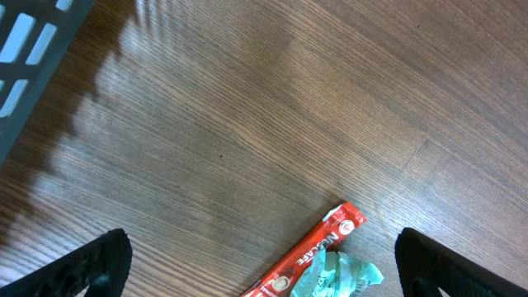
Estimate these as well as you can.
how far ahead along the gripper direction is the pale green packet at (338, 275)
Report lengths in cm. Approximately 8.4 cm.
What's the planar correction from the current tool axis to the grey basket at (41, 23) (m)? Left by 0.119 m and up by 0.070 m.
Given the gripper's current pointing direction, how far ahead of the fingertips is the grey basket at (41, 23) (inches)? Approximately 3.4 in.
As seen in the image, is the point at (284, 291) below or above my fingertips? Below.
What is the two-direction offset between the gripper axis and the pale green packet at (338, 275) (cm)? Right by 6.3 cm and down by 12.3 cm.
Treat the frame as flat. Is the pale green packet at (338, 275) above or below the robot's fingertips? Below.
